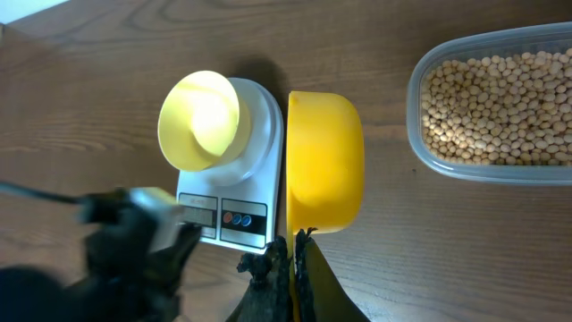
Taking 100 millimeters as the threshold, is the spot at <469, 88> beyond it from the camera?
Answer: Yes
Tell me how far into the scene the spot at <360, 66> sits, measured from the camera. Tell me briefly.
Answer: Roughly 348 millimeters.
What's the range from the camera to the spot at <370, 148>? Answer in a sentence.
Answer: Its depth is about 329 millimeters.
